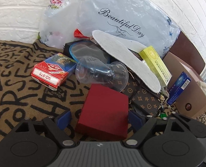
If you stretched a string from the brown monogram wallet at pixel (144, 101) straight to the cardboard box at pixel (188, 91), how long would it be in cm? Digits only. 21.0
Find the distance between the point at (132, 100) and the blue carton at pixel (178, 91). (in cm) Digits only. 17.9
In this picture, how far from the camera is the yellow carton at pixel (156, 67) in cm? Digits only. 26.5
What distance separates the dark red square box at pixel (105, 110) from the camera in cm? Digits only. 14.0
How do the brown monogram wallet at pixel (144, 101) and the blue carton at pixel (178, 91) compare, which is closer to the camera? brown monogram wallet
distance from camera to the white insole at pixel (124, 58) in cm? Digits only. 23.5
